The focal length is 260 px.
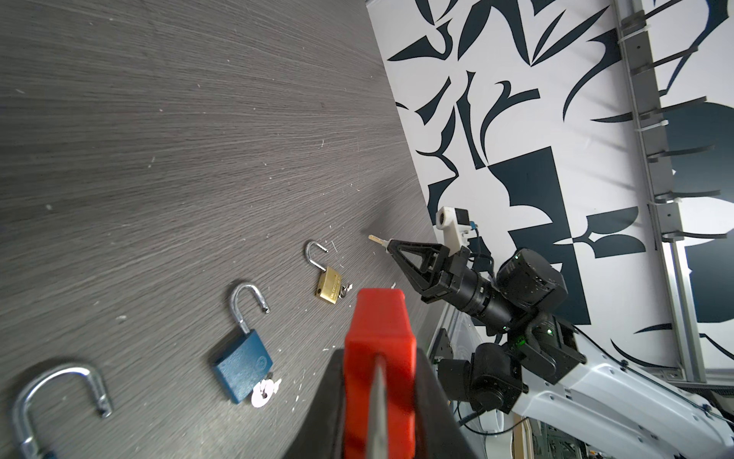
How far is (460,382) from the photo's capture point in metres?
0.442

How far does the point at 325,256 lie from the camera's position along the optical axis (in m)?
0.323

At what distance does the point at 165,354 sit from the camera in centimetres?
17.4

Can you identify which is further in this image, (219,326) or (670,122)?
(670,122)

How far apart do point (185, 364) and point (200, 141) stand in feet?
0.544

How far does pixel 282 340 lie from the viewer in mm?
249

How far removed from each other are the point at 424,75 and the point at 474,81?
125 mm

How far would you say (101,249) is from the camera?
0.521ft

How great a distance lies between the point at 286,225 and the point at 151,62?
6.53 inches

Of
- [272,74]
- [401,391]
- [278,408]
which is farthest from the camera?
[272,74]

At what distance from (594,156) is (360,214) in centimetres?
51.8

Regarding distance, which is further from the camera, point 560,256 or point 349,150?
point 560,256

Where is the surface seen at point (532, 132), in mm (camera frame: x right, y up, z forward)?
(352, 182, 578)

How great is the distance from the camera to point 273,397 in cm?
23.1

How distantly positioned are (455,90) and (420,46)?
135mm

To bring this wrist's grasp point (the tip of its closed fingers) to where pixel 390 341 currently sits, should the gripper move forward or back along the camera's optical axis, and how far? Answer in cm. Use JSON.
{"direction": "back", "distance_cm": 2.2}

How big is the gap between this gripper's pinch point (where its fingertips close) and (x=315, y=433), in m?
0.038

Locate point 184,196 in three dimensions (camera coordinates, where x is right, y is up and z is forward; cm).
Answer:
(-15.2, 1.7, 20.3)

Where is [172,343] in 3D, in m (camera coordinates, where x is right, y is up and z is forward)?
(-0.142, -0.081, 0.178)

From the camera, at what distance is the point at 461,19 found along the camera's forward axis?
580mm

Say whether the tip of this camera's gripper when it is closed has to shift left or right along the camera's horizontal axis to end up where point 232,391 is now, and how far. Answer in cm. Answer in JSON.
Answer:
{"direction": "left", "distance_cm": 10.8}

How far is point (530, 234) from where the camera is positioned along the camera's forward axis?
637mm

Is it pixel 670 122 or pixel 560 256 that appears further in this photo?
pixel 560 256

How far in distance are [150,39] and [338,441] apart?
0.291 m

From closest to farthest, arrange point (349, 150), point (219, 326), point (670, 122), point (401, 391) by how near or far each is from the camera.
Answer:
point (401, 391) < point (219, 326) < point (349, 150) < point (670, 122)

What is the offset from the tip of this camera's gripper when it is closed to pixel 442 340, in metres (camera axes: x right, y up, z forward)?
(0.141, -0.189, 0.449)

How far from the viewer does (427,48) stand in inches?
24.66
